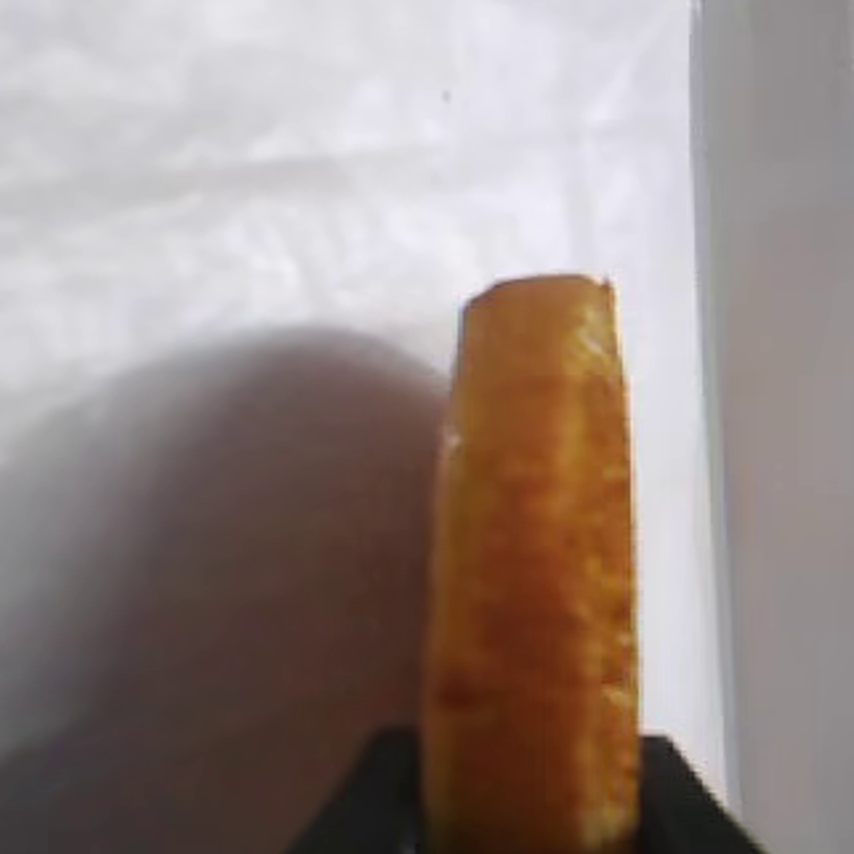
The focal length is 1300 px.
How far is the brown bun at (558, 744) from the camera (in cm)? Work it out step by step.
Real size ≈ 1.6 cm
Edge pixels: (424, 744), (637, 744)
Size in the image = 637 − 424 = 213 px
Depth = focal length × real size / size in the image = 1300 × 1.6 / 213 = 9.8 cm
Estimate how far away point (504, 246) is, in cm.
18.4
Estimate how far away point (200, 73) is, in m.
0.145
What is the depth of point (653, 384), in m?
0.216
